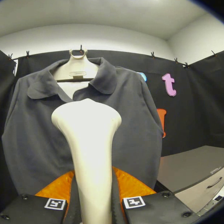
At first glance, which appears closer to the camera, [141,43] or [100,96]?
[100,96]

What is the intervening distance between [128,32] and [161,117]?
1.890 m

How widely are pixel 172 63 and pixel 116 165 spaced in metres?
1.646

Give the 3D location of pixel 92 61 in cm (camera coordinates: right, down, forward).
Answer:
(-6.0, -19.7, 37.2)

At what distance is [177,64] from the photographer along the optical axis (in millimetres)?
1385

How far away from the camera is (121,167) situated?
0.274m

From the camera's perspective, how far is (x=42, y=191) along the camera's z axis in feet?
0.209

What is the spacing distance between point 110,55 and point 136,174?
124.9 centimetres

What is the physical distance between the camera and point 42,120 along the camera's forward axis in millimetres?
263

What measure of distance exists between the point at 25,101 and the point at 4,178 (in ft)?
2.829

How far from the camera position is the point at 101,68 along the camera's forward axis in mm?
313

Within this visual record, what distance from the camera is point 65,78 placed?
31.8 centimetres

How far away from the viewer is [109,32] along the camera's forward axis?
1.624 m

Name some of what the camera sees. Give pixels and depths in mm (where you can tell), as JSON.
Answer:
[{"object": "grey cabinet", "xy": [198, 173]}, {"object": "dark grey collared shirt", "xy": [34, 140], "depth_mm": 244}, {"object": "pale hanger", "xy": [76, 69]}, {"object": "cream-white garment steamer", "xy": [88, 136], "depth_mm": 118}]

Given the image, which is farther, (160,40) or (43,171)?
(160,40)

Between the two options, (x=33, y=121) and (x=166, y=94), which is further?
(x=166, y=94)

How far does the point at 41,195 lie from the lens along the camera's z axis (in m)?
0.059

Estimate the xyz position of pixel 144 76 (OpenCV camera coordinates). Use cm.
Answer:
(34.8, -42.1, 117.8)
